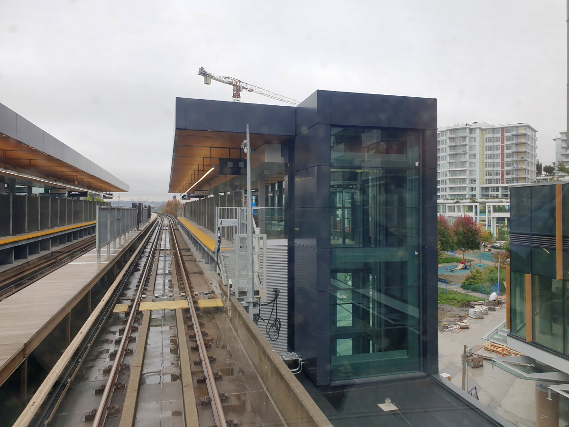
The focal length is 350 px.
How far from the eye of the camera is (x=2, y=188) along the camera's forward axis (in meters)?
18.7

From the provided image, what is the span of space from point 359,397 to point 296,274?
293 centimetres

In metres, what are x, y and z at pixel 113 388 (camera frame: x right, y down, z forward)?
(-2.24, 2.29, 4.57)

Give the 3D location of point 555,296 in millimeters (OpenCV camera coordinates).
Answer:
(7114, 2181, 9148)

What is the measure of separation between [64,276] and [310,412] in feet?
26.4

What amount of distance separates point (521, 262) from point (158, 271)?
13.6 meters

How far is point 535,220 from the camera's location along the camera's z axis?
972 centimetres

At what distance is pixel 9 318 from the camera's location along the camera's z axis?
554cm

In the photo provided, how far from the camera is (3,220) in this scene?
47.6ft

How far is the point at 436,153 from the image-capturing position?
25.7ft

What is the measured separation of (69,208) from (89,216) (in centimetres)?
923

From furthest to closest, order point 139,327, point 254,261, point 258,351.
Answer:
point 254,261 → point 139,327 → point 258,351

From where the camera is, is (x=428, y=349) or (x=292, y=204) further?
(x=292, y=204)

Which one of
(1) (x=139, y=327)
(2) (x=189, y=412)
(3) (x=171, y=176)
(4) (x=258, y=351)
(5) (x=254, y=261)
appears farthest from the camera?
(3) (x=171, y=176)

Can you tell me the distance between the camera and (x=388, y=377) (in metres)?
7.36

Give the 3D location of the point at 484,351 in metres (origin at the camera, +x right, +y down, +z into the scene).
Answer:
(10.13, 7.01, 17.70)

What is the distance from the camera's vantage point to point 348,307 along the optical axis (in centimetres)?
744

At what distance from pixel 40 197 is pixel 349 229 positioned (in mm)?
18133

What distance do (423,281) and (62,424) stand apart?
6679 mm

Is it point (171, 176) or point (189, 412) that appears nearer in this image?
point (189, 412)

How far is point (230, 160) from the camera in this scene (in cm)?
1077

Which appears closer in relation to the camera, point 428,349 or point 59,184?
point 428,349

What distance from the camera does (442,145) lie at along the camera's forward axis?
67250mm
